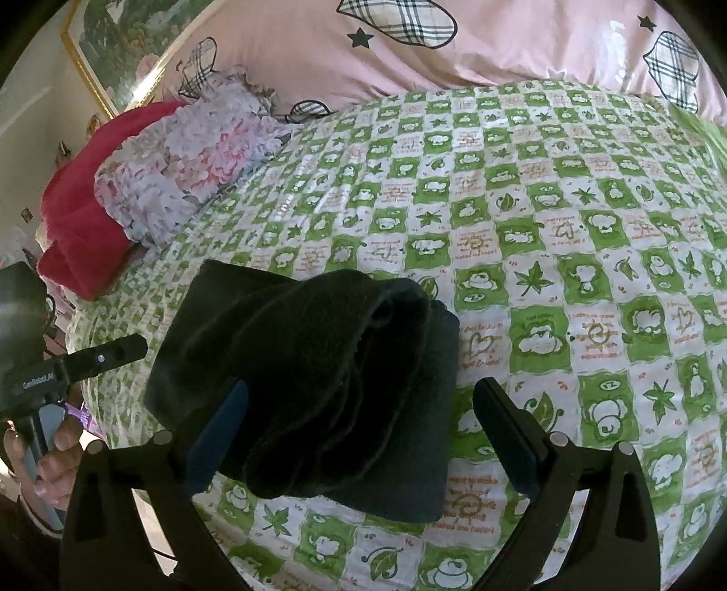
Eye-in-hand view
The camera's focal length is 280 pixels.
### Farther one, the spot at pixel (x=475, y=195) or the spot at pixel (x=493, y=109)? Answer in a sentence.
Of the spot at pixel (x=475, y=195) and the spot at pixel (x=493, y=109), the one farther from the camera is the spot at pixel (x=493, y=109).

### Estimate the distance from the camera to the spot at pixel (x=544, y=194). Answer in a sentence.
The z-distance from the camera to the spot at pixel (x=544, y=194) is 20.7cm.

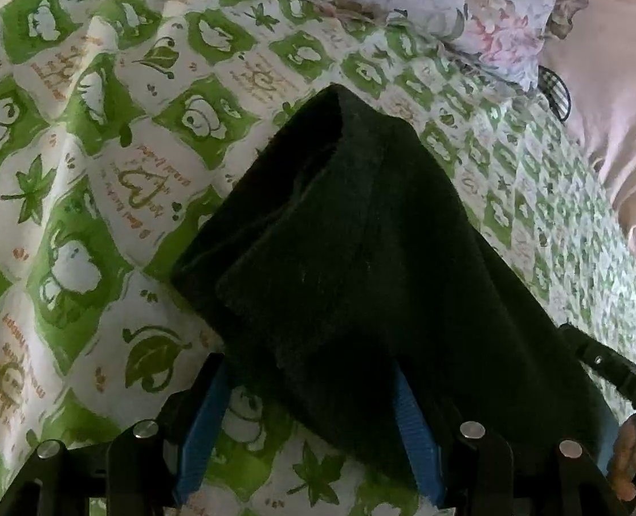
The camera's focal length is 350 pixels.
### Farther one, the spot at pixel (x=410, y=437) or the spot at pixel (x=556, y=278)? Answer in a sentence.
Of the spot at pixel (x=410, y=437) and the spot at pixel (x=556, y=278), the one farther from the camera is the spot at pixel (x=556, y=278).

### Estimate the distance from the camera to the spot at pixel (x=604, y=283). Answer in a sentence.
The z-distance from the camera to the spot at pixel (x=604, y=283) is 41.6cm.

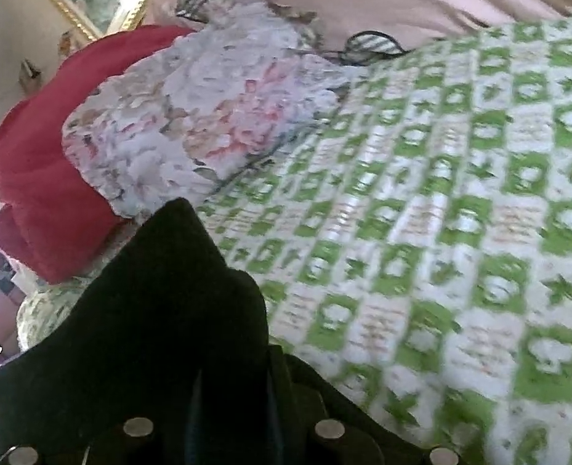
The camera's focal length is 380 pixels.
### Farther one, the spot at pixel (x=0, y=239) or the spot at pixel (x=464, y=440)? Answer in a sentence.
Of the spot at pixel (x=0, y=239) and the spot at pixel (x=464, y=440), the one farther from the camera is the spot at pixel (x=0, y=239).

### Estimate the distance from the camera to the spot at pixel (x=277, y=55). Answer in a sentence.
The z-distance from the camera to the spot at pixel (x=277, y=55) is 51.2cm.

